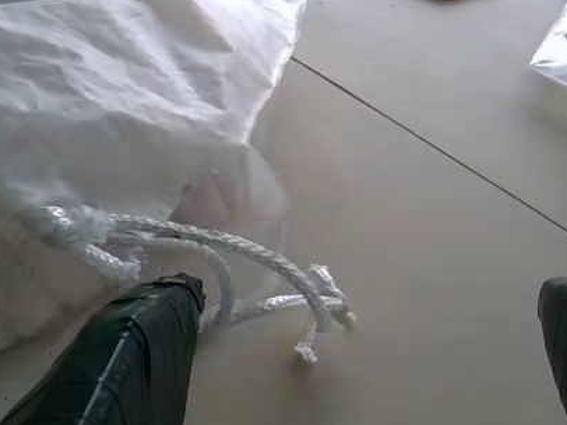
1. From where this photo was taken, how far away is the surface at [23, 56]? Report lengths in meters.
In camera coordinates, the surface at [23, 56] has a depth of 0.112m.
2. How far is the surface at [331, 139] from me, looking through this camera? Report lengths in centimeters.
Looking through the camera, the surface at [331, 139] is about 21.8cm away.
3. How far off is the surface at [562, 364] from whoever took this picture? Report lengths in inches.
The camera sees the surface at [562, 364] at a depth of 3.5in.
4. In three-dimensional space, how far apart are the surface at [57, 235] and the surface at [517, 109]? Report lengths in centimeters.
The surface at [517, 109] lies at a distance from the surface at [57, 235] of about 21.0cm.
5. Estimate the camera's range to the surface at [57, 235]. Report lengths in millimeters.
The estimated depth of the surface at [57, 235] from the camera is 98mm.
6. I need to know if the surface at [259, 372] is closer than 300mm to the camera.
yes
